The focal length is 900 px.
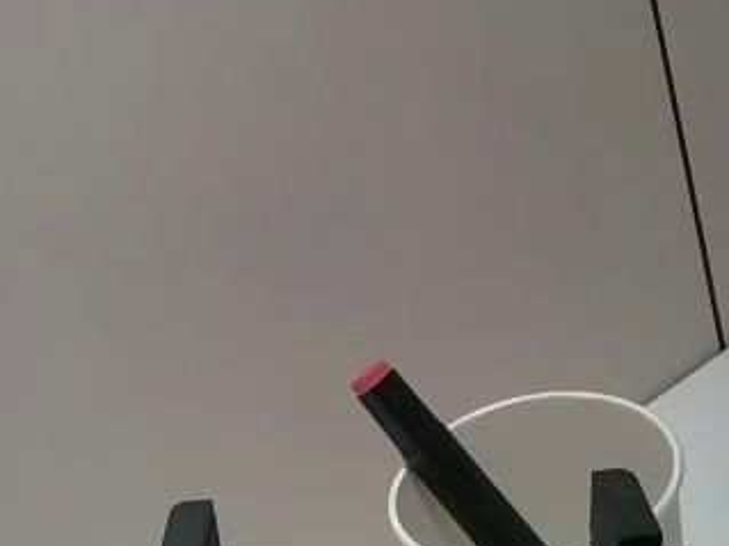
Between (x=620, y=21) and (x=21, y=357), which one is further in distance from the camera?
(x=620, y=21)

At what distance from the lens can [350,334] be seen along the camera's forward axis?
40.6cm

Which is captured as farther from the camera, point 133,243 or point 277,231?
point 277,231

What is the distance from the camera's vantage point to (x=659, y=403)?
0.490m

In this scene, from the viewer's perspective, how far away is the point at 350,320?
0.405 metres

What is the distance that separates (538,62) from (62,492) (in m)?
0.285

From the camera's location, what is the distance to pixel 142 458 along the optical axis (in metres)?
0.368

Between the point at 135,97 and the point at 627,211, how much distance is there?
10.52 inches

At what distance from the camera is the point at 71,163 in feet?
1.092

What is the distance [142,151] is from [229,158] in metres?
0.036

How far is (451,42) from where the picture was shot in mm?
405

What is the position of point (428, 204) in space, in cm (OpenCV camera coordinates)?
(2.9, -3.2, 41.4)

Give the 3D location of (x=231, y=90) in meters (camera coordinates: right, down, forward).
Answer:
(-0.053, -0.074, 0.358)

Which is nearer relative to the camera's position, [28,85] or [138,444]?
[28,85]

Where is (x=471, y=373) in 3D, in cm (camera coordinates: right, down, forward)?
(5.3, 4.9, 44.5)

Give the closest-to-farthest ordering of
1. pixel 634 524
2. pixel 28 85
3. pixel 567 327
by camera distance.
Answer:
1. pixel 634 524
2. pixel 28 85
3. pixel 567 327

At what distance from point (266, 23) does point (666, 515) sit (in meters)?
0.235

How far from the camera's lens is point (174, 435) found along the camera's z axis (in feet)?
1.223

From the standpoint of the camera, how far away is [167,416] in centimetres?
37.0

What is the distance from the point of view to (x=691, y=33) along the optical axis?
478 mm

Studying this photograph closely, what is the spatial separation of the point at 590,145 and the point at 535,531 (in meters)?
0.209

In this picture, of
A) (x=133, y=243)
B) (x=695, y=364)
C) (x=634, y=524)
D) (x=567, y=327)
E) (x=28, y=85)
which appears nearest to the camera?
(x=634, y=524)

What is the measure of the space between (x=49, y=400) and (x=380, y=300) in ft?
0.484
